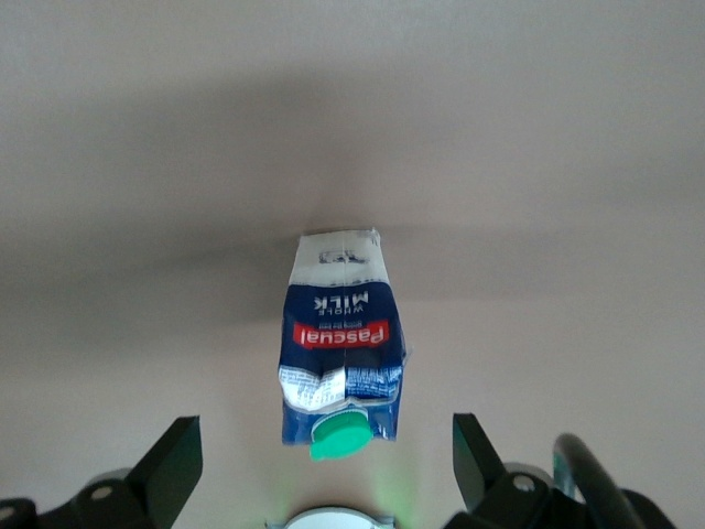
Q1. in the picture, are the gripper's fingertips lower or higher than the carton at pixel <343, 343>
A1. lower

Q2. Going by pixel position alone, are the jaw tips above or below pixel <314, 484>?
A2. above

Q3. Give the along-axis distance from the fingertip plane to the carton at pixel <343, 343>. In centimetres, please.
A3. about 7.5 cm

